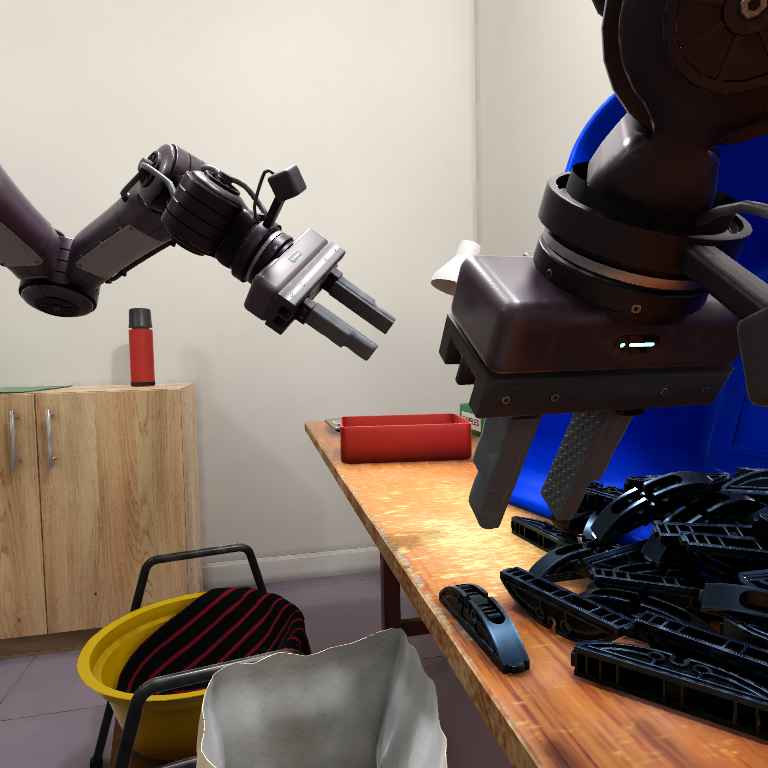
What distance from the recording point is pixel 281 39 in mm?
2115

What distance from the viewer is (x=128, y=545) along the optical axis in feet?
5.53

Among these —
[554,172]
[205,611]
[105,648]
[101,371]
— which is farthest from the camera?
[101,371]

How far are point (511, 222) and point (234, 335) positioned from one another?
1118mm

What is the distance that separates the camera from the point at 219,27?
206.4 centimetres

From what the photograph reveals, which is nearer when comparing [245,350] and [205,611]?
[205,611]

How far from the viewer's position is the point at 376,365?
225.7 cm

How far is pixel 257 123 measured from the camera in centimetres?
211.0

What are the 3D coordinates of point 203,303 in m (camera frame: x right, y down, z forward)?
(-0.684, -0.305, 2.099)

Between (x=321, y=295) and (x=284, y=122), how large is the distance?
2.207ft

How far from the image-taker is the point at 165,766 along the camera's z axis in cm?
75.4

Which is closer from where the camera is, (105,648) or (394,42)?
(105,648)

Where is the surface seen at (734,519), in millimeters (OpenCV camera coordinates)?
(257, 99, 405)

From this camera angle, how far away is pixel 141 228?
2.065 feet

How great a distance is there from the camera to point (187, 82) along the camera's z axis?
6.723ft

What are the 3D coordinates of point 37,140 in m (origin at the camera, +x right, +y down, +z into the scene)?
(-1.221, -0.858, 1.951)

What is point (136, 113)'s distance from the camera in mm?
2017

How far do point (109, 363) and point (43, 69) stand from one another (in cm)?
105.0

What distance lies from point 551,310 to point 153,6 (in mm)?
2438

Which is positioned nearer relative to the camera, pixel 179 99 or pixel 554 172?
pixel 554 172

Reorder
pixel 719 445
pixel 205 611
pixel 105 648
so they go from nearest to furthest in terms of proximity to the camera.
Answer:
pixel 719 445 → pixel 105 648 → pixel 205 611

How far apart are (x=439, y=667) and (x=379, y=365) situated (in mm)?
1130

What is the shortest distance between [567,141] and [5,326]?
197.4cm
